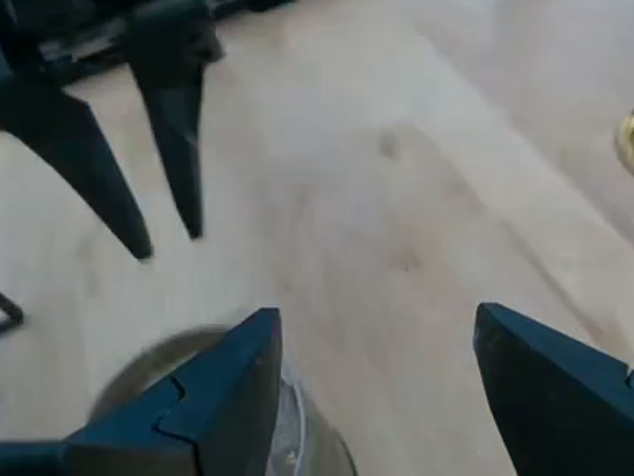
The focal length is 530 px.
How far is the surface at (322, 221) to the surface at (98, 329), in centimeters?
approx. 14.5 cm
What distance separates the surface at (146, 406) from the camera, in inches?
approx. 2.6 in
